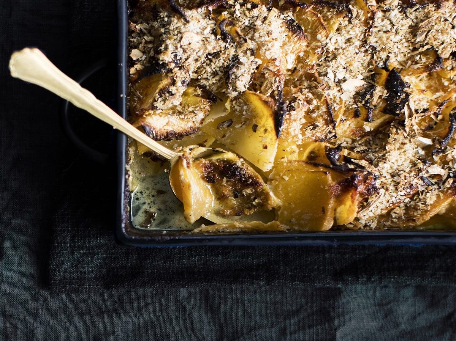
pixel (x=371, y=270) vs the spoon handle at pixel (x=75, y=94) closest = spoon handle at pixel (x=75, y=94)
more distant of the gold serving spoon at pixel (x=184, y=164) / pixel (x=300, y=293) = pixel (x=300, y=293)
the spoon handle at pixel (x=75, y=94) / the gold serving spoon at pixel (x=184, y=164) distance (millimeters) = 90
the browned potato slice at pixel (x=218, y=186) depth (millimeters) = 388
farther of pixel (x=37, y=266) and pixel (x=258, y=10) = pixel (x=37, y=266)
